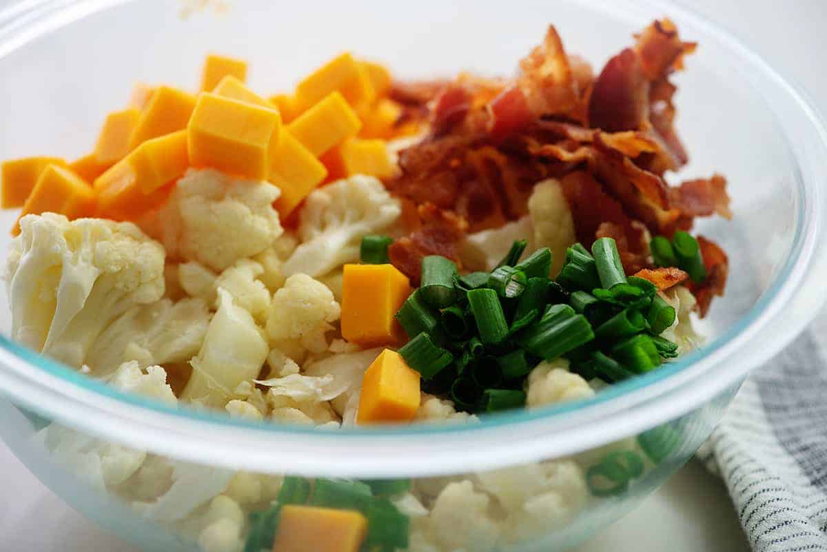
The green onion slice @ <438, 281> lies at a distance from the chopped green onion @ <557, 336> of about 38 millimetres.
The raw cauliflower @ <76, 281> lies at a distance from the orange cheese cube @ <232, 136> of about 53 millimetres.
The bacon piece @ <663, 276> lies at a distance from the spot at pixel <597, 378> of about 40 millimetres.
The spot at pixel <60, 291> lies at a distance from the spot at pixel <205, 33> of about 152 millimetres.
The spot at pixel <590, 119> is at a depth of 365 millimetres.
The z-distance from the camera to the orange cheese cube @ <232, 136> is 323 millimetres.
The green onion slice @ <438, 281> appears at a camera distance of 310 millimetres.
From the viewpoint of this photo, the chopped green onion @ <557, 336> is 284 millimetres away.
